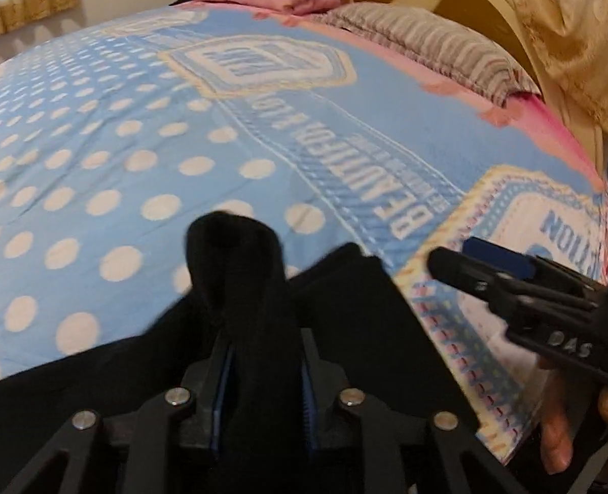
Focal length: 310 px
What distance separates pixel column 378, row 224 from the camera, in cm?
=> About 24.0cm.
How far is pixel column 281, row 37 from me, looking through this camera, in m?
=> About 0.575m.
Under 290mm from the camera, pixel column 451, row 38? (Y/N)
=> N.
